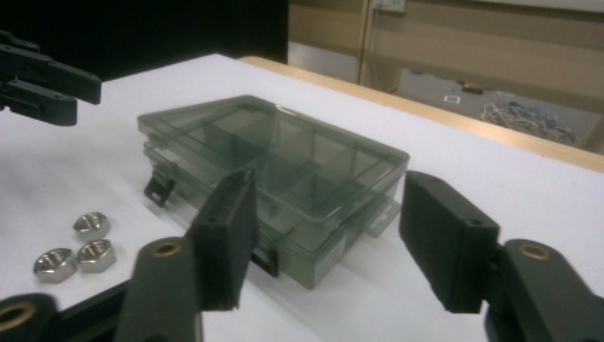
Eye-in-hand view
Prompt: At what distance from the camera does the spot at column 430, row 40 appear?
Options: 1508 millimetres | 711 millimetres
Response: 1508 millimetres

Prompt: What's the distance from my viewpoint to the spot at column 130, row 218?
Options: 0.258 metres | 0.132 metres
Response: 0.258 metres

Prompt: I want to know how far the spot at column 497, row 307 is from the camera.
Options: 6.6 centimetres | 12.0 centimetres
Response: 6.6 centimetres

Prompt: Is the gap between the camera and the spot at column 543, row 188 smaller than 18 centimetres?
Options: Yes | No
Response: No

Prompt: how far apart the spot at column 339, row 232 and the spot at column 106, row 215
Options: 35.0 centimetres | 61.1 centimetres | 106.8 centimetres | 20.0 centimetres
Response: 20.0 centimetres

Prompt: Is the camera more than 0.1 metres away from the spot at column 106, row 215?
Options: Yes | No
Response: Yes

